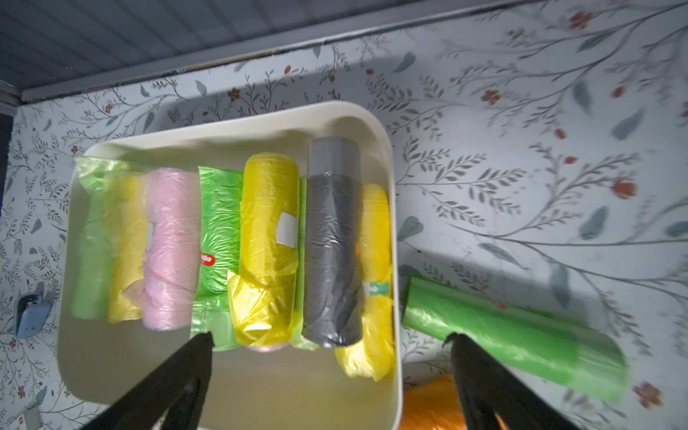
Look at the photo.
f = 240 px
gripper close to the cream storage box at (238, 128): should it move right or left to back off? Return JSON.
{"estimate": "right"}
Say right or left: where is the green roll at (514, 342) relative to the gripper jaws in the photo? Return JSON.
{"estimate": "right"}
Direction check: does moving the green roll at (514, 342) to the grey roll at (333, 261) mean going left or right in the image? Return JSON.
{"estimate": "left"}
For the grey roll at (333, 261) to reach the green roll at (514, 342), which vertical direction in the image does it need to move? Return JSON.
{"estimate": "down"}
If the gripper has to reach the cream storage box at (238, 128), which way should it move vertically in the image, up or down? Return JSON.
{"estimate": "up"}
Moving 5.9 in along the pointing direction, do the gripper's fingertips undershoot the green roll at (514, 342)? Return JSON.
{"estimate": false}
